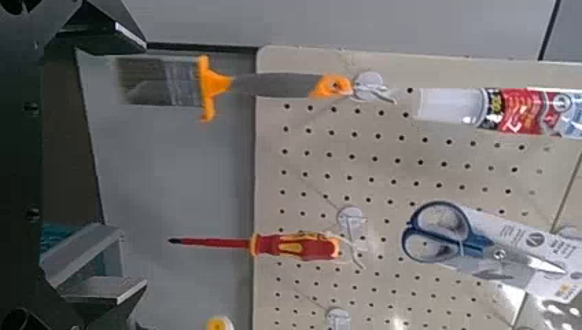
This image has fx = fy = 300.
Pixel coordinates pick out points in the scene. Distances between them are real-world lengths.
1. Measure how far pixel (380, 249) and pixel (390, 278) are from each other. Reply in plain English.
approx 5.2 centimetres
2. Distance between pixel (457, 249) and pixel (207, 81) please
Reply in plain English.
Estimated: 31.3 centimetres.
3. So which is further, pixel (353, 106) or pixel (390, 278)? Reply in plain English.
Pixel (390, 278) is further.
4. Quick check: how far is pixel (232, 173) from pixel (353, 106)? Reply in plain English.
19.7 centimetres or so.
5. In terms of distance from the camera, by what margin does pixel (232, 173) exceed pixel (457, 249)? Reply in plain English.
Close to 12.0 centimetres.
